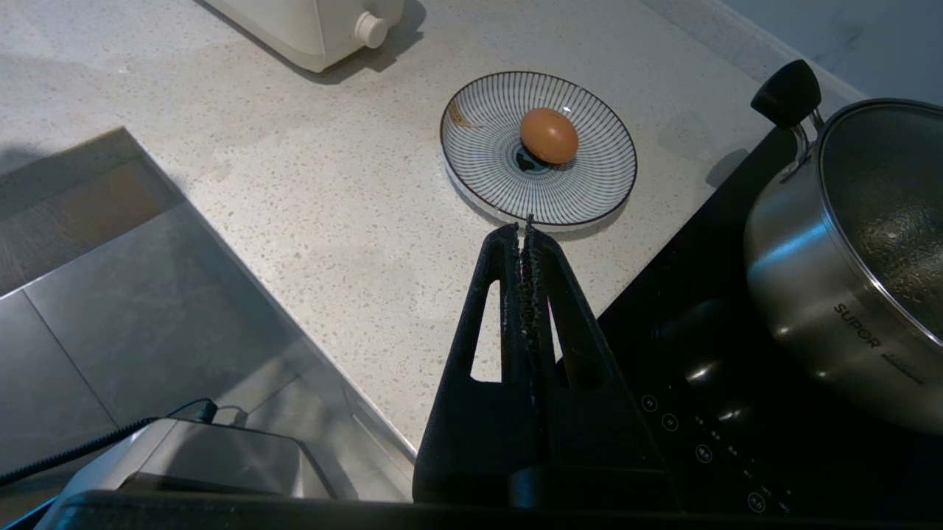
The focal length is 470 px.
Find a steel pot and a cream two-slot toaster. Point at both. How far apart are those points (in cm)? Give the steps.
Steel pot: pixel (855, 258), depth ≈ 30.0 cm
Cream two-slot toaster: pixel (309, 29), depth ≈ 41.0 cm
Offset across the image ≈ 43.9 cm
Depth offset = 41.0 - 30.0 = 11.0 cm
Total distance = √(offset across the image² + depth offset²) = √(43.9² + 11.0²) = 45.3 cm
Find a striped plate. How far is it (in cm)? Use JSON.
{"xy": [485, 125], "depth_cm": 46.0}
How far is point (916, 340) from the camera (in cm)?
28.6
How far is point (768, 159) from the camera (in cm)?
50.7
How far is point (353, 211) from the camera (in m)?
0.400
